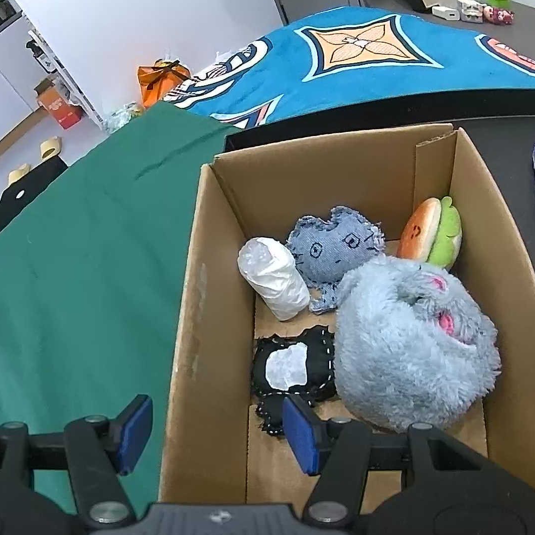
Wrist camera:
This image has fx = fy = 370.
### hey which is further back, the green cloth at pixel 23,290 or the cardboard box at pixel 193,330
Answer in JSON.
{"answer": "green cloth"}

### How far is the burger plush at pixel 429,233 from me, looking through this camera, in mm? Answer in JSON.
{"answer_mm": 168}

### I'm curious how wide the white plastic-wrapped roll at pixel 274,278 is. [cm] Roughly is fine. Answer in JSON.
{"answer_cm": 3}

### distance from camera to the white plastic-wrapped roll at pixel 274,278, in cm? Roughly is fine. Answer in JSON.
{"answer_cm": 20}

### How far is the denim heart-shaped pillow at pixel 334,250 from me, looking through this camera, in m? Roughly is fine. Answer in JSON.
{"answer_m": 0.21}

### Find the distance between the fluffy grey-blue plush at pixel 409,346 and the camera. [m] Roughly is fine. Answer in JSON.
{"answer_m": 0.13}

